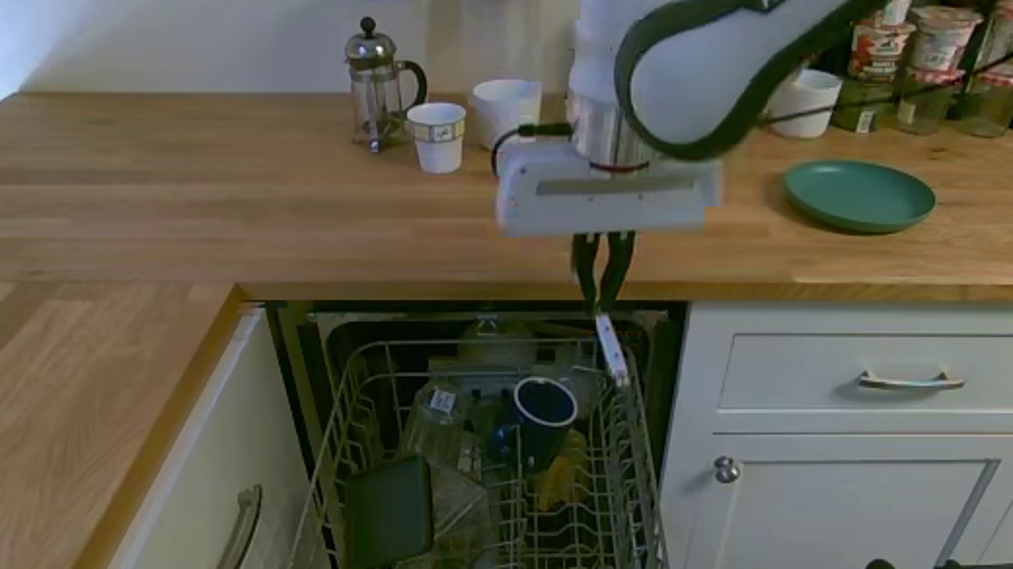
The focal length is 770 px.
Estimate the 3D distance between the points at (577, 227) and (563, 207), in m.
0.03
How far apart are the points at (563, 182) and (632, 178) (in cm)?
6.1
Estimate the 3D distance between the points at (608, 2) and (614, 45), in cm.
3.0
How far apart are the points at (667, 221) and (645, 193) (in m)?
0.04
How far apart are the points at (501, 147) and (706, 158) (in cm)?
19.8
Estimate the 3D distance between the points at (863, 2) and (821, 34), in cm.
2.5
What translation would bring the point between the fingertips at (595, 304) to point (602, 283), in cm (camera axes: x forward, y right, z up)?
-1.9, 0.6, 2.0
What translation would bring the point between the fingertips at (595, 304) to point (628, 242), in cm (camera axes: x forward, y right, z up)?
-5.6, 2.5, 5.4
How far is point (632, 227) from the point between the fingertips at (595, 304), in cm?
9.8
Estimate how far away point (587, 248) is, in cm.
71.5
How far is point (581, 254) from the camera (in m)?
0.72
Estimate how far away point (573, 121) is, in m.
0.63
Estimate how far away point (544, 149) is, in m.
0.65
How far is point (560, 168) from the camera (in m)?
0.65
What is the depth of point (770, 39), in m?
0.45
